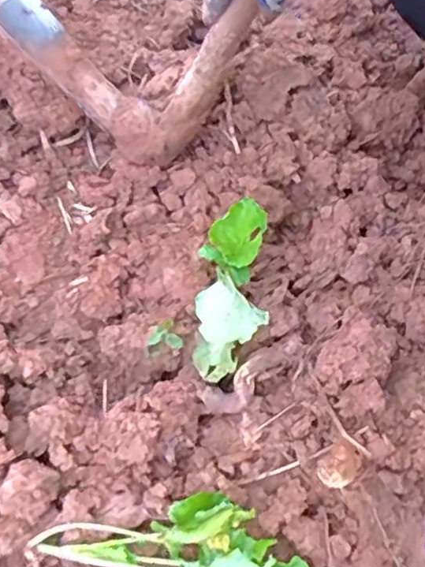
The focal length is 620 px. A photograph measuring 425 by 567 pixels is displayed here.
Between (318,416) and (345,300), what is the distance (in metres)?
0.106

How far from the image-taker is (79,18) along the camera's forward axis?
0.745 meters

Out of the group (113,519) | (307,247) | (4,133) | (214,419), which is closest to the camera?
(113,519)

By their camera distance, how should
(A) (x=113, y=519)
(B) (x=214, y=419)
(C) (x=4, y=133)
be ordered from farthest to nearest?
(C) (x=4, y=133), (B) (x=214, y=419), (A) (x=113, y=519)

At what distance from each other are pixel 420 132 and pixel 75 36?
418 millimetres

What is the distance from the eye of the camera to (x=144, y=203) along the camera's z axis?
63.6 cm

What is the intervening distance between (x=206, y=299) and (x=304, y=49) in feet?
1.207

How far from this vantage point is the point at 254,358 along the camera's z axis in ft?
1.733

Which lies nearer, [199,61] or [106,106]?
[199,61]

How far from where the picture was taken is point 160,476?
0.516 metres

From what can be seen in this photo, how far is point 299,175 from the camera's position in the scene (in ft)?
1.927

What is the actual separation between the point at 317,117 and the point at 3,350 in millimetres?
364

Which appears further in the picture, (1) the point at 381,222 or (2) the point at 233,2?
(1) the point at 381,222

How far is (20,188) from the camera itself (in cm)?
64.4

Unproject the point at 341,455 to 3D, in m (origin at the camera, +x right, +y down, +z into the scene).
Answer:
(0.099, 0.130, 0.470)

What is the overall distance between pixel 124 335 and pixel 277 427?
6.53 inches

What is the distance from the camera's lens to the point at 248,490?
50.8 cm

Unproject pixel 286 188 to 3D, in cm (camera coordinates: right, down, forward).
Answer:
(7.5, -9.7, 61.0)

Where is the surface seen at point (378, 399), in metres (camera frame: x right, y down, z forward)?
(0.133, 0.092, 0.488)

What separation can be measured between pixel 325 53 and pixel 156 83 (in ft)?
0.657

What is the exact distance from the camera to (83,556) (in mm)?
472

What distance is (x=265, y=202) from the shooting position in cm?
57.0

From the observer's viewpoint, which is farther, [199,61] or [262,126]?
[262,126]
